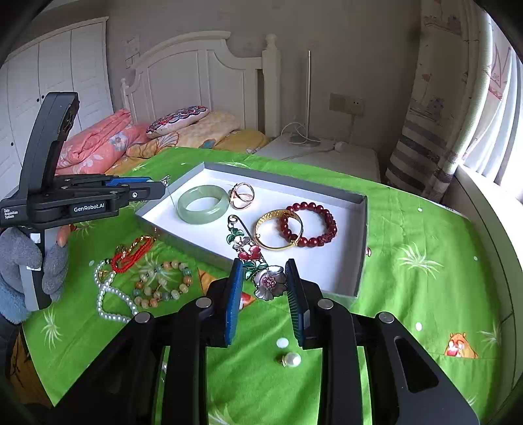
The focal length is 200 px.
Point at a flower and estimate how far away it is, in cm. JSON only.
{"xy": [269, 280], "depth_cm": 11.2}
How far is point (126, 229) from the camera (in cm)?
26.1
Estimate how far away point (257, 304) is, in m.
0.182
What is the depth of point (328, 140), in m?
0.928
